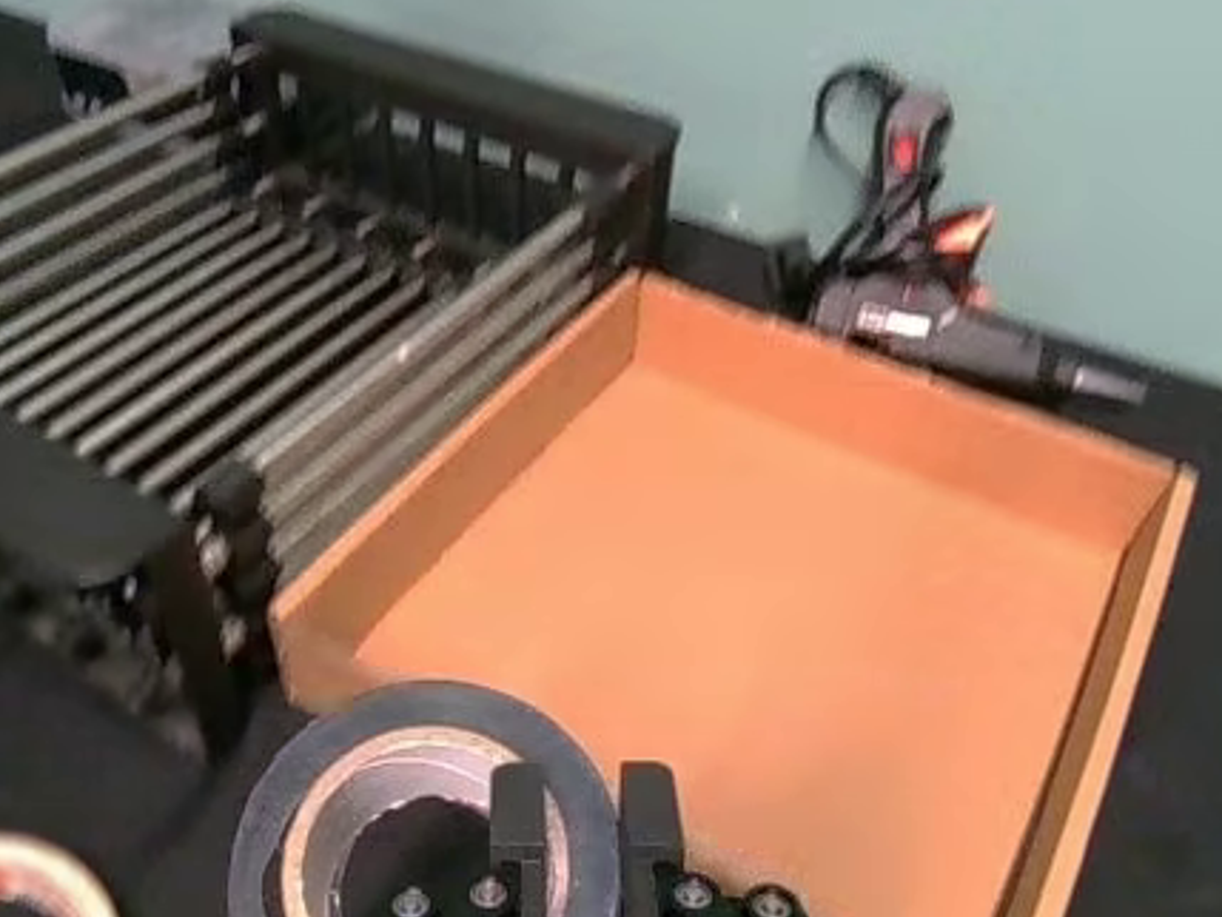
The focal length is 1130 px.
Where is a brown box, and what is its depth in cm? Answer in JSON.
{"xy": [793, 568], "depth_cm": 36.6}
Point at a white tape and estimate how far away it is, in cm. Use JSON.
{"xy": [1, 867], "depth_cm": 27.6}
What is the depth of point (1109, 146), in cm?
41.5
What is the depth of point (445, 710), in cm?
18.9
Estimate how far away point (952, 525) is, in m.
0.38
